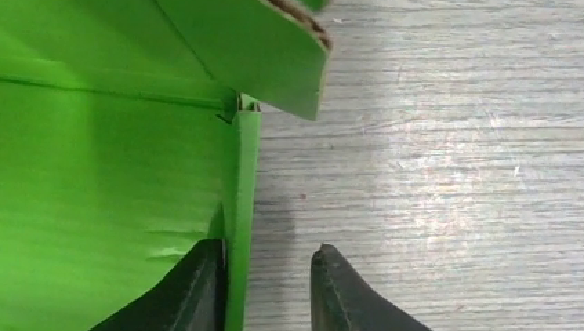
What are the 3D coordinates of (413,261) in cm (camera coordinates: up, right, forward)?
(-2.7, 3.5, 17.1)

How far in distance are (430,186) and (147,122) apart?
0.079m

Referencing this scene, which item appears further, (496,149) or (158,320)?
(496,149)

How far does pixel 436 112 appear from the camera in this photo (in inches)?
6.43

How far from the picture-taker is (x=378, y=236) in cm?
16.8

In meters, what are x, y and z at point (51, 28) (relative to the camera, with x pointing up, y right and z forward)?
(0.031, -0.055, 0.135)

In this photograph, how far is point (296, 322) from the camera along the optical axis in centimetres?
17.1

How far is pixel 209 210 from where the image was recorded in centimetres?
15.5

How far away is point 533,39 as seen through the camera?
0.162m

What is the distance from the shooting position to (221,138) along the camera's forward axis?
151 millimetres

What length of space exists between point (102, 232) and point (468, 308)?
0.106 metres

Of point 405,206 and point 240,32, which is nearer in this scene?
point 240,32

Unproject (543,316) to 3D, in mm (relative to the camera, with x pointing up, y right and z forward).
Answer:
(-45, 75, 178)

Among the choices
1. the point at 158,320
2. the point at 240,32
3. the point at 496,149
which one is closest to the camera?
the point at 158,320

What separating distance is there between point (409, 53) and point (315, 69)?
27 millimetres

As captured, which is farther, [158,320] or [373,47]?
[373,47]

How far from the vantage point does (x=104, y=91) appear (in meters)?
0.150

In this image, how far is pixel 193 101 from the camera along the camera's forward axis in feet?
0.494

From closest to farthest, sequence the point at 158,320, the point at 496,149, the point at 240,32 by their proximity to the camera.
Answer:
the point at 158,320
the point at 240,32
the point at 496,149

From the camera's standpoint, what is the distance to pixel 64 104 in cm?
14.9

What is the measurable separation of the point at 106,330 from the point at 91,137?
0.073m

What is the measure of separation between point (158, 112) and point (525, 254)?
111 mm
